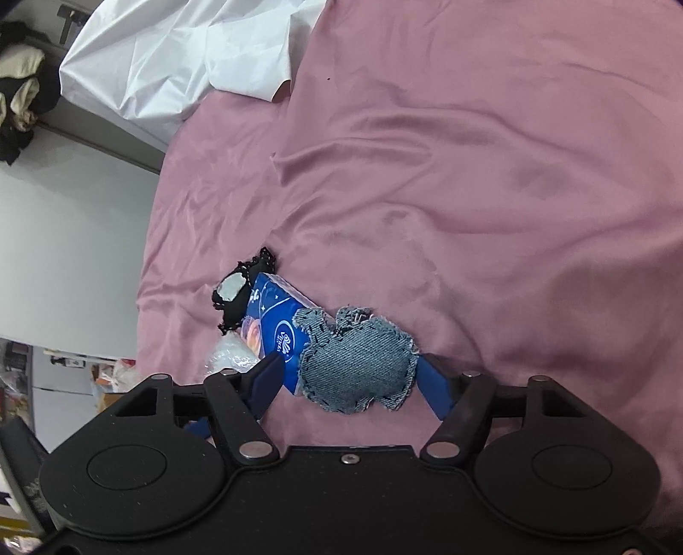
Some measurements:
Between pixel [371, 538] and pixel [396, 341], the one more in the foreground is pixel [371, 538].
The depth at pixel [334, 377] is 15 cm.
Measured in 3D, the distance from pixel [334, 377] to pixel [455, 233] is 9 cm.
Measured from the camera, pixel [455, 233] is 14 cm away.
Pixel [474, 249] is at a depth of 13 cm.
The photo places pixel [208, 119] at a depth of 39 cm.
